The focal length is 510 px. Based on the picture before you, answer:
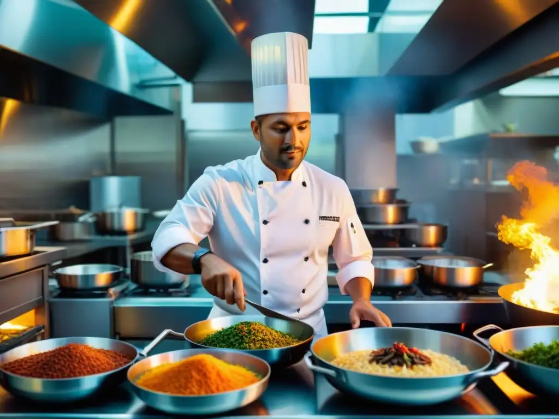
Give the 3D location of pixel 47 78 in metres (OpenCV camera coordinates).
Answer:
(-1.41, -0.80, 3.11)

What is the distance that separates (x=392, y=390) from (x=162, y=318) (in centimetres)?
194

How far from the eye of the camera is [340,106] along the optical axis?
4.26m

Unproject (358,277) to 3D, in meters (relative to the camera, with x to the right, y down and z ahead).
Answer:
(0.30, 0.26, 1.94)

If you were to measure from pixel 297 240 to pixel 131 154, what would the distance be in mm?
3244

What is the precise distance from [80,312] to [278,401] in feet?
6.33

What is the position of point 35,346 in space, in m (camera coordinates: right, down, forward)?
(-0.64, 0.36, 1.33)

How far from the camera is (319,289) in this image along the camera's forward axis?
2.05 m

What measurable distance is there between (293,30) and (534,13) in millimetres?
973

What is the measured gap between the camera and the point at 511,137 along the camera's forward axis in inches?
200

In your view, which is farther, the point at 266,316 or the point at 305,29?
the point at 305,29

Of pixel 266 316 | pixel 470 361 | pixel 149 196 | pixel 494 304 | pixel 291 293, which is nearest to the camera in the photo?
pixel 470 361

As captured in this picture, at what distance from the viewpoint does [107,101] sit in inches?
161

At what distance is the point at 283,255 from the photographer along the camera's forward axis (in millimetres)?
2010

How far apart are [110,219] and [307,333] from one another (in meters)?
2.91

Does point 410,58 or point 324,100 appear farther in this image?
point 324,100

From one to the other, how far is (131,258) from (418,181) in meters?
3.15

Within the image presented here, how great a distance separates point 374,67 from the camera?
10.9 feet

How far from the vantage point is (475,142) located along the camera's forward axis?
16.7 ft

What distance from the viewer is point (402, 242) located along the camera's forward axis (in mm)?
3623

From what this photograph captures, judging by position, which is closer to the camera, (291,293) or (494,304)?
(291,293)

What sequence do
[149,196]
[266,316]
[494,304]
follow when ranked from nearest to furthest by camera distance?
[266,316], [494,304], [149,196]

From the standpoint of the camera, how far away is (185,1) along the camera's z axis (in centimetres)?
240
